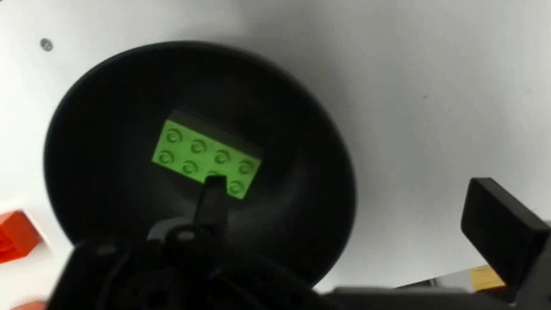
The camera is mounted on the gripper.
From where this photo was taken, how far away is point (506, 127)? Approx. 26.9 cm.
What depth would a depth sensor at the camera report for point (205, 102)? Approx. 27.3 cm.
the depth at point (64, 184)? Approx. 24.5 cm.
Work out how far point (350, 40) is from the camera's viewpoint. Approx. 25.5 cm.
What's the 3D distance point (64, 184) to point (74, 194)? Approx. 1.0 cm.
